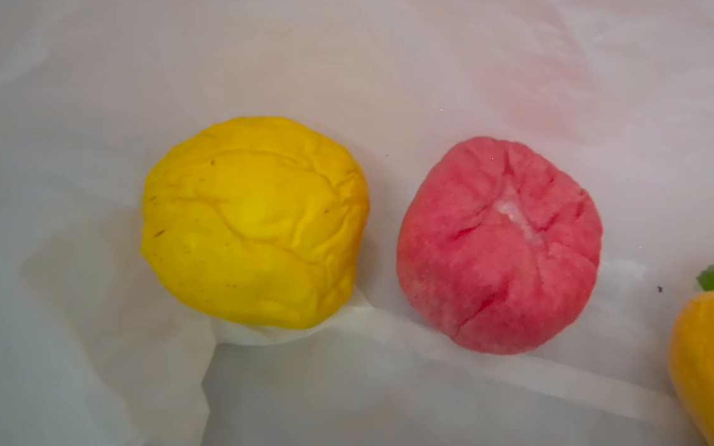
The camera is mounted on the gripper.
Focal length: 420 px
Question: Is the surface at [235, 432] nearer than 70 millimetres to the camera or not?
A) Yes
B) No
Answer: B)

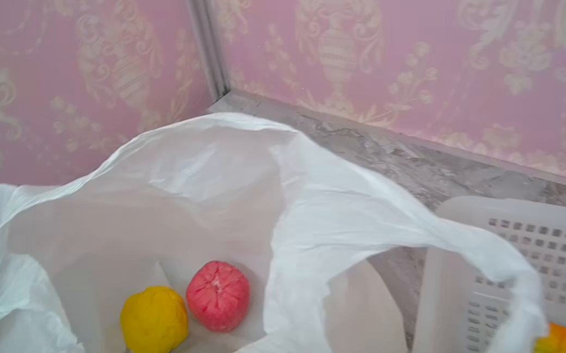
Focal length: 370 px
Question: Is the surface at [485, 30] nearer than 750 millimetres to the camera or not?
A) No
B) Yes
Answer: B)

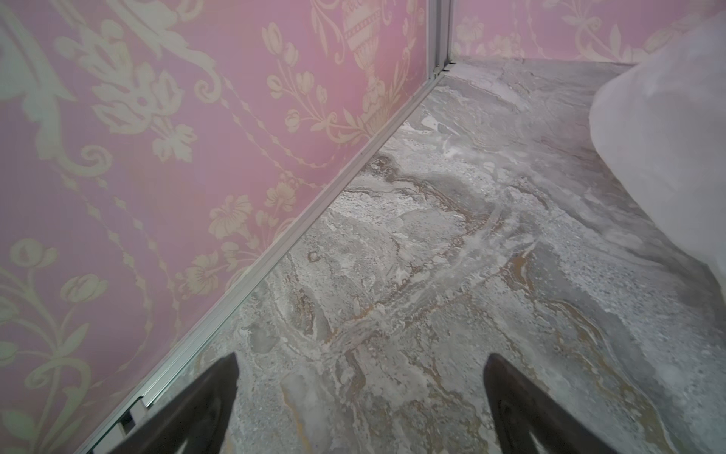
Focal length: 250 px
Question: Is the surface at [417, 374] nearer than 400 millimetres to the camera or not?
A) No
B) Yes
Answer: B)

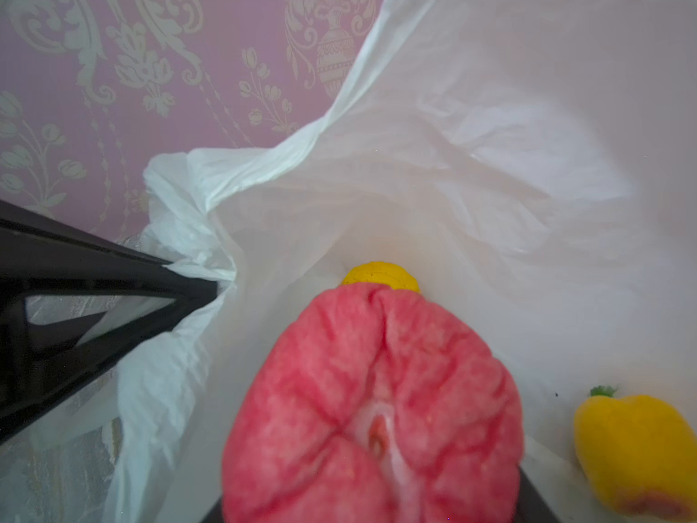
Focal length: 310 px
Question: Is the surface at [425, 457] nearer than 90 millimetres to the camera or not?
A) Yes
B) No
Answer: A)

